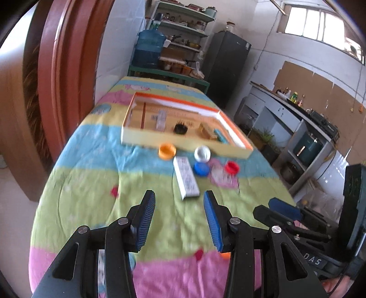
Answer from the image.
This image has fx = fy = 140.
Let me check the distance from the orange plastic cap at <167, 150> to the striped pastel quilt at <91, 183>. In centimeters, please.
About 14.4 cm, straight-line.

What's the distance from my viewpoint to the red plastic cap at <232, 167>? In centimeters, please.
The depth is 28.3 cm.

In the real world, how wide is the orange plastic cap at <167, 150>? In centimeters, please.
I'd say 3.3 cm.

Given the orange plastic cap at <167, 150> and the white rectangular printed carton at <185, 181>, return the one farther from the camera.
Probably the orange plastic cap.

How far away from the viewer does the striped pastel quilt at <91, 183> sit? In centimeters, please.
About 16.4 cm.

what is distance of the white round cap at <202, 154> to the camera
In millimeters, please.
About 278 mm.

